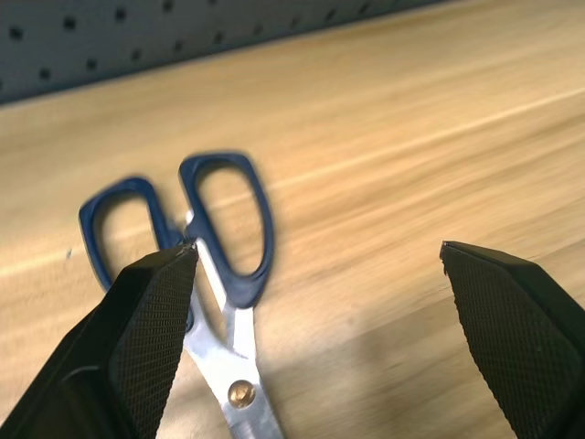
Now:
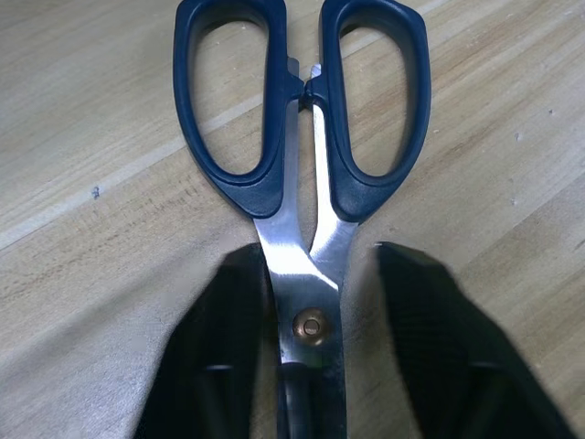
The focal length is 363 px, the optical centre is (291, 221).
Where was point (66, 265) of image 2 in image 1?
[45, 286]
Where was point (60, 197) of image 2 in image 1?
[58, 242]
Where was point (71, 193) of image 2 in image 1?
[65, 241]
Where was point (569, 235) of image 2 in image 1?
[389, 351]
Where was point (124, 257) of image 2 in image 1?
[81, 289]
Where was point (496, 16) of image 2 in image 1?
[390, 180]
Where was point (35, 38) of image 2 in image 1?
[82, 142]
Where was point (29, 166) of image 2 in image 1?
[48, 219]
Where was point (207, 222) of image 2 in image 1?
hidden
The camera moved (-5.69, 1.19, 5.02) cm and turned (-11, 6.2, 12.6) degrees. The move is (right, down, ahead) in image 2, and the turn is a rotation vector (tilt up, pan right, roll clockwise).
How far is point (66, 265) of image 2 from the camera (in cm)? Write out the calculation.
Match in image 1: (45, 286)
Lens distortion: small
Without the rotation = (45, 286) rotated by (11, -6.2, -12.6) degrees = (6, 277)
Parallax in x = 6 - 66 = -60 px
Pixels from centre = 6 - 291 = -285 px
Depth = (focal length * move right - pixels from centre * move ahead) / parallax = (363 * (-5.69) - (-285) * 5.02) / (-60) = (-2065.47 - (-1430.7)) / (-60) = -634.77 / (-60) = 10.6 cm
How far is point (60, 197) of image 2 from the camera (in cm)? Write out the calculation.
Match in image 1: (58, 242)
Lens distortion: small
Without the rotation = (58, 242) rotated by (11, -6.2, -12.6) degrees = (4, 230)
Parallax in x = 4 - 60 = -56 px
Pixels from centre = 4 - 291 = -287 px
Depth = (focal length * move right - pixels from centre * move ahead) / parallax = (363 * (-5.69) - (-287) * 5.02) / (-56) = (-2065.47 - (-1440.74)) / (-56) = -624.73 / (-56) = 11.2 cm
